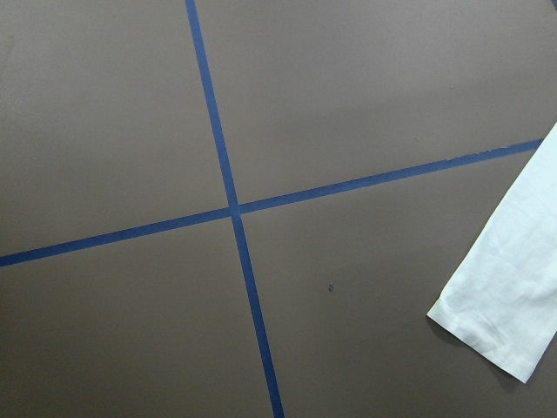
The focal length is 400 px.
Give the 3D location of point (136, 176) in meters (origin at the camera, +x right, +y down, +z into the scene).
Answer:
(-0.147, -0.036, 0.416)

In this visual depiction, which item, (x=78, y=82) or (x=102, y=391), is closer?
(x=102, y=391)

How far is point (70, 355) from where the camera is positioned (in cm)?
39.6

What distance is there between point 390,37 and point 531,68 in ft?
0.528

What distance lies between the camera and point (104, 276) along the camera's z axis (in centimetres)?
40.5

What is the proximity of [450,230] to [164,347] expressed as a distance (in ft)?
1.038

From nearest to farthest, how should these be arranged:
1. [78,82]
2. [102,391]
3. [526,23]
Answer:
[102,391] → [78,82] → [526,23]

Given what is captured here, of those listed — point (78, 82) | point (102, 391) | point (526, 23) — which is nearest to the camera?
point (102, 391)

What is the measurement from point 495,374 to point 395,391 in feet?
0.347

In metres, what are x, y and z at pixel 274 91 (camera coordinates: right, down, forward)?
(-0.005, -0.127, 0.431)

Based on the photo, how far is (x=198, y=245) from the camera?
0.412m

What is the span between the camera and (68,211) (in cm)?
41.0

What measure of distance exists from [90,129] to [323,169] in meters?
0.245

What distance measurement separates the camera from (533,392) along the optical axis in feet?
1.356

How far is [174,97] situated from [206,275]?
7.42 inches

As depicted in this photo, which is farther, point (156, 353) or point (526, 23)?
point (526, 23)

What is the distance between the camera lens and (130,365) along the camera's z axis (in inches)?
15.68

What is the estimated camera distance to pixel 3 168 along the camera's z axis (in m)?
0.411

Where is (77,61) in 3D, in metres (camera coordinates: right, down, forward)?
(-0.212, -0.158, 0.424)

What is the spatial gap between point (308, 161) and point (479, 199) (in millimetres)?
187

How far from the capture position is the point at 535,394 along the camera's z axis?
413mm

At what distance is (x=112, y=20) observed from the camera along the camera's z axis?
0.430 m
